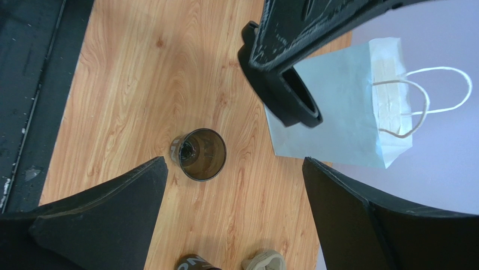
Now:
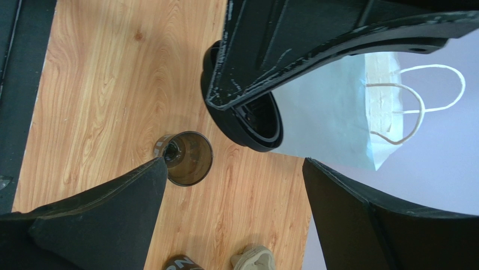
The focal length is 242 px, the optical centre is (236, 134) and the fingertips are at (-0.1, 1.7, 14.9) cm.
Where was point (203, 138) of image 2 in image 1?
[217, 136]
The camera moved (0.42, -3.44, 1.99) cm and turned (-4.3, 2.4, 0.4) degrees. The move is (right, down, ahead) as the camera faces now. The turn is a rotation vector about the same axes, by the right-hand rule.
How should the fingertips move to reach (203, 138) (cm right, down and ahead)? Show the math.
Same point in image 1: (217, 136)
Lens distortion: small
Corrected for the turn = (217, 136) rotated by (4.3, -2.4, -0.4) degrees = (207, 118)
Shift in y = 118 − 138 = -20 px
Pixels from centre = 118 − 134 = -16 px
Depth = (focal length × move down − pixels from centre × move ahead) / shift = (242 × (-3.44) − (-16) × 1.99) / (-20) = (-832.48 − (-31.84)) / (-20) = -800.64 / (-20) = 40.0 cm
Right of the camera = (x − centre x) × depth / focal length = (203 − 236) × 40.0 / 242 = -5.5 cm
Down from the camera = (y − centre y) × depth / focal length = (138 − 134) × 40.0 / 242 = 0.7 cm
From the fingertips = (right, down, depth) − fingertips = (-5.5, 0.7, 40.0) − (-0.1, 1.7, 14.9) = (-5.4, -1.0, 25.1) cm
Would the fingertips close on that exact spot? no
